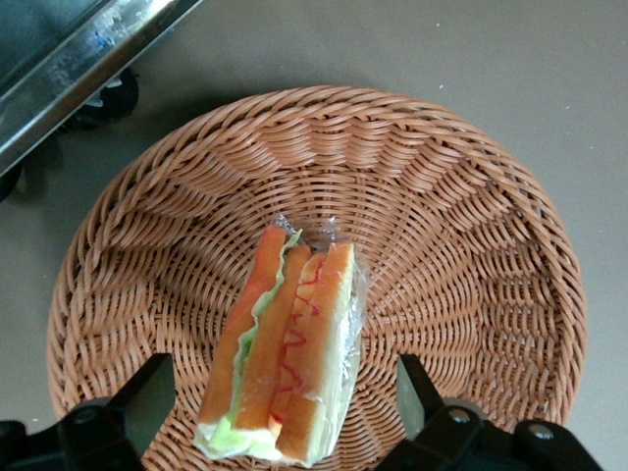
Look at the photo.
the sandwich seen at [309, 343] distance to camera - 152mm.
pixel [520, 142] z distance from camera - 252mm.
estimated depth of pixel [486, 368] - 256mm.
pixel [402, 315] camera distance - 244mm.
